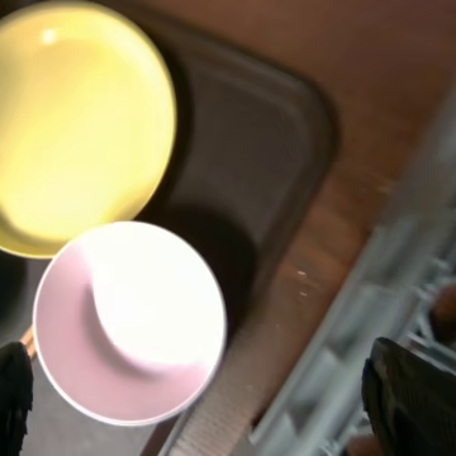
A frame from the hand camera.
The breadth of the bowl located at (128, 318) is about 119 mm.
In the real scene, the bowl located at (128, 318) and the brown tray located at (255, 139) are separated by 154 mm, point to point.
